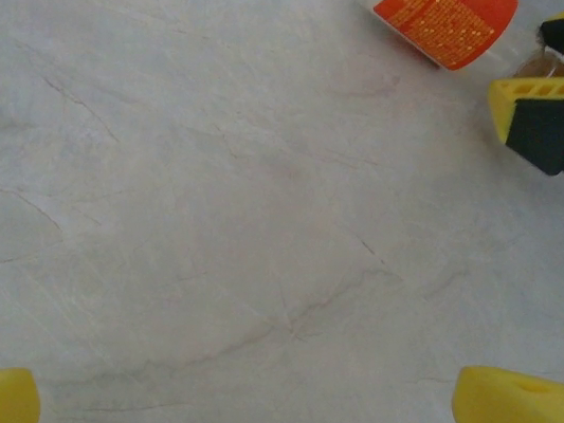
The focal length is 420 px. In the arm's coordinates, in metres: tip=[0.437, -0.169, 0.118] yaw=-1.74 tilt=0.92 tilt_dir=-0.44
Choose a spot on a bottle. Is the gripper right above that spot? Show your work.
Bottle: pixel (470, 24)
Where the gripper would land: (169, 404)
Offset right in the picture ≈ 0.167 m
Offset up in the picture ≈ 0.222 m
Picture right, in the arm's axes = (cos(yaw), sin(yaw)) = (cos(-1.74), sin(-1.74)) = (-0.168, -0.986)
Picture up, in the arm's axes = (-sin(yaw), cos(yaw)) = (0.986, -0.168)
Move = offset right · picture right + offset up · picture up = 0.167 · (-0.168, -0.986) + 0.222 · (0.986, -0.168) = (0.191, -0.202) m
New position = tip + move = (0.437, -0.169) + (0.191, -0.202) = (0.628, -0.371) m
Distance to move = √(0.191² + (-0.202)²) = 0.278 m
Lined up (within 0.02 m)? 0.278 ≥ 0.02, so no
